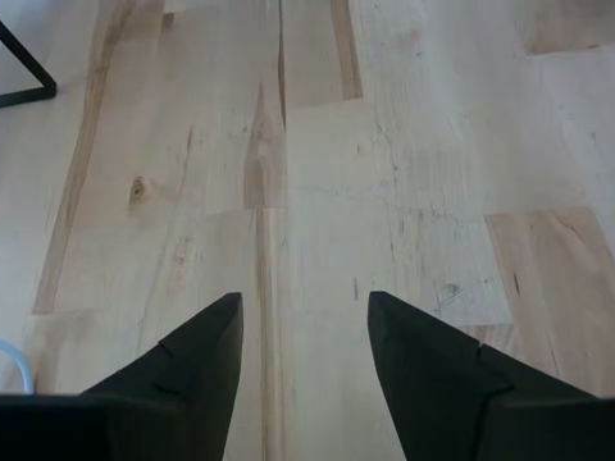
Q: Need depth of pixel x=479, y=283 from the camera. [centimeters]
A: I'd estimate 17.7 cm.
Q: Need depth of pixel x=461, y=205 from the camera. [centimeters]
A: I'd estimate 19.4 cm.
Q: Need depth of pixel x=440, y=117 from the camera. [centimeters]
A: I'd estimate 22.0 cm.
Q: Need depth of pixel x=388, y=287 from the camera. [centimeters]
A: I'd estimate 18.1 cm.
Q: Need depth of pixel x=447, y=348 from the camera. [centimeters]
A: I'd estimate 7.5 cm.
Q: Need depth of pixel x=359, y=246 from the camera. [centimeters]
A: I'd estimate 19.1 cm.
